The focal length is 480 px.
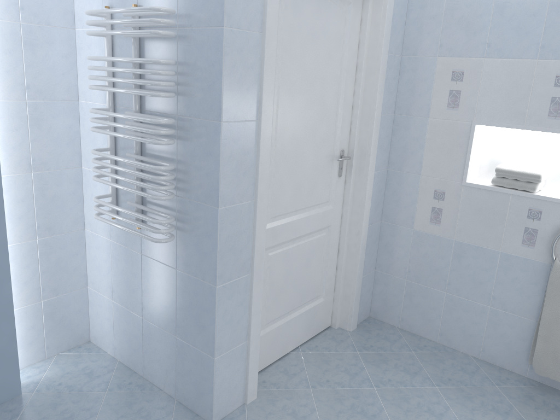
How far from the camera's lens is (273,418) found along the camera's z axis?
223cm

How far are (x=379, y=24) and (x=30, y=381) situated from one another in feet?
8.30

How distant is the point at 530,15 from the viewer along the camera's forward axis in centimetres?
236

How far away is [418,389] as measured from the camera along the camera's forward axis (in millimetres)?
2504

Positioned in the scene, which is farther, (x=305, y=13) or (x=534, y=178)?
(x=534, y=178)

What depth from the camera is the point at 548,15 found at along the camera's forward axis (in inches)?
91.2

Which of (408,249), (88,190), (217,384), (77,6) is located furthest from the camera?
(408,249)

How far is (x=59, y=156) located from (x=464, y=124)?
6.93ft

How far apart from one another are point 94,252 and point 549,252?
2.36 meters

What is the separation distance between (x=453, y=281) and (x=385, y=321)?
562 millimetres

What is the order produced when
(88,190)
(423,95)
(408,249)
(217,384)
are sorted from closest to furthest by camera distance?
(217,384)
(88,190)
(423,95)
(408,249)

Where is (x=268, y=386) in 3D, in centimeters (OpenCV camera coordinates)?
(-6, 89, 245)

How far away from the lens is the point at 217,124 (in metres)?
1.82

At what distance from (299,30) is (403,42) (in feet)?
2.78

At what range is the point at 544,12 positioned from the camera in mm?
2324

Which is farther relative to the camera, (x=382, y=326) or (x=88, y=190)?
(x=382, y=326)

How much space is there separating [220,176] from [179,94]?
1.24 ft

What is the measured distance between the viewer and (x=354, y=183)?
2832 mm

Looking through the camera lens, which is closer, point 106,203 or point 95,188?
point 106,203

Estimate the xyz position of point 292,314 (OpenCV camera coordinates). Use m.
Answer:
(0.07, 0.58, 2.71)

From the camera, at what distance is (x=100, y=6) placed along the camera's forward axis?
7.05ft

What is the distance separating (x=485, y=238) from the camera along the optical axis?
2681 mm

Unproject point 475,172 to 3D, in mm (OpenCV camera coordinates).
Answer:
(1124, -215, 2788)
